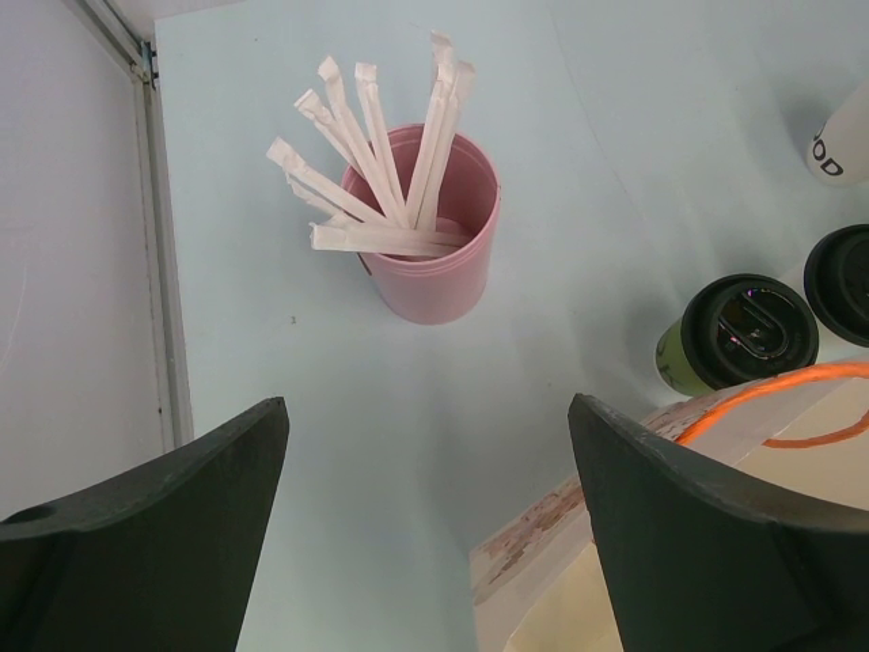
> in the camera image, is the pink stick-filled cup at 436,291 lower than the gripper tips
No
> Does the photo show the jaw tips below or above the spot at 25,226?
Below
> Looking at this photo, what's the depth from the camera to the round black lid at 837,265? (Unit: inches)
About 14.5 in
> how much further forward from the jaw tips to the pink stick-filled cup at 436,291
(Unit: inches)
About 7.9 in
